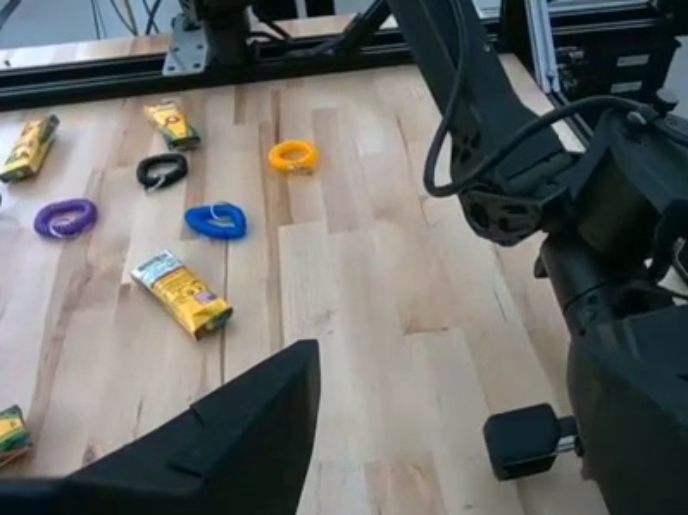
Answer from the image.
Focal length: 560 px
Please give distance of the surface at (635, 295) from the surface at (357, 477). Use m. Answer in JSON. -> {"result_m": 0.192}
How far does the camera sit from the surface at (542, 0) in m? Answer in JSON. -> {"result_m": 0.645}
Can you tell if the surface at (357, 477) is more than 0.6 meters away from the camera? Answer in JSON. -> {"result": false}
